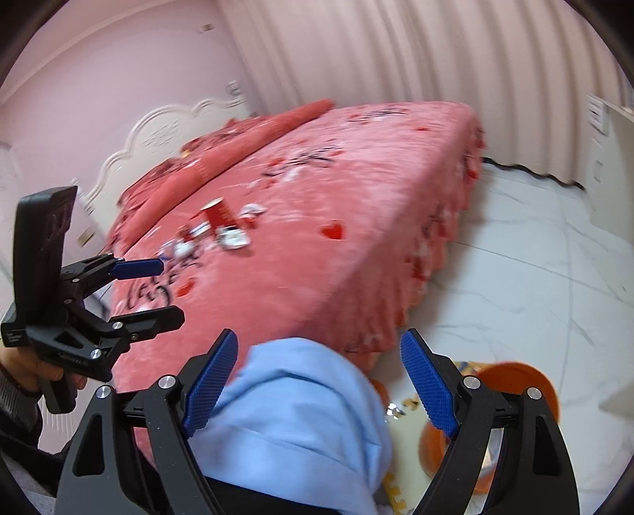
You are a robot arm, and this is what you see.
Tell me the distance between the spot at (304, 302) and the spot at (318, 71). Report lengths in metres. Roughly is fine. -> 2.11 metres
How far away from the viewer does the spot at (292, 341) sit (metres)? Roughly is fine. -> 0.30 metres
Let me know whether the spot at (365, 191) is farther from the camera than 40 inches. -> No
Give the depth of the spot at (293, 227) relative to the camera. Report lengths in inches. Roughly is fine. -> 18 inches
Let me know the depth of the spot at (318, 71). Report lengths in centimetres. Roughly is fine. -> 158 centimetres
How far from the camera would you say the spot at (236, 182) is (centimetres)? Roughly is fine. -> 87 centimetres
